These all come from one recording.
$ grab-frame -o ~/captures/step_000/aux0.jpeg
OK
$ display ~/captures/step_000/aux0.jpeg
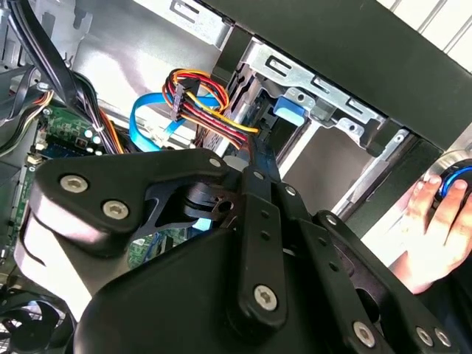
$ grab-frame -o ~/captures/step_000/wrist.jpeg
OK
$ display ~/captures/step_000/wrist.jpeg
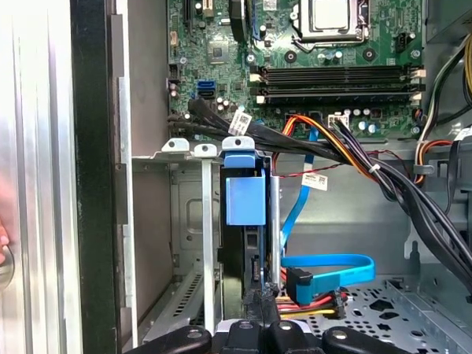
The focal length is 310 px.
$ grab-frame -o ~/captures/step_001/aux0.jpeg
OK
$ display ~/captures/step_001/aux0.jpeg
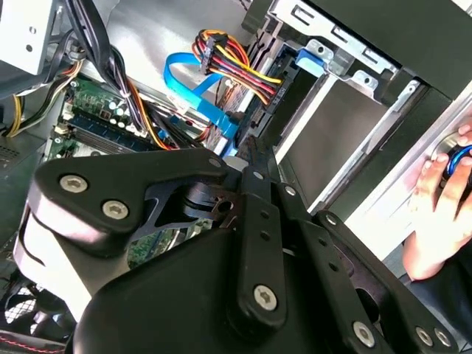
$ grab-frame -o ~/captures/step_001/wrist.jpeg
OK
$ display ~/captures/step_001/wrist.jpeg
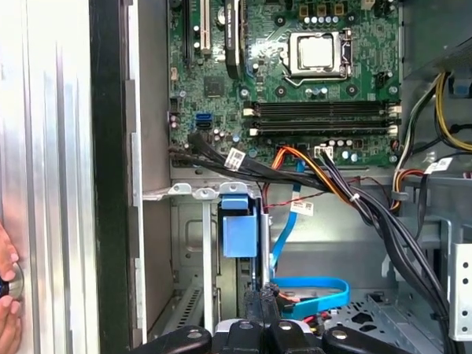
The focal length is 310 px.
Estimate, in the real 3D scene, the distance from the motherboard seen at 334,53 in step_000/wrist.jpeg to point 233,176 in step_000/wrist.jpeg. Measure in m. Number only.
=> 0.200
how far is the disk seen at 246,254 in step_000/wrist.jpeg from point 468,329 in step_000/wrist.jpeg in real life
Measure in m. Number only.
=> 0.187
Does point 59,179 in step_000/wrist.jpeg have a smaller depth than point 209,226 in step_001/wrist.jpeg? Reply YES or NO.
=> NO
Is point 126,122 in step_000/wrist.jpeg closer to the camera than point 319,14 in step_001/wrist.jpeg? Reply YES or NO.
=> YES
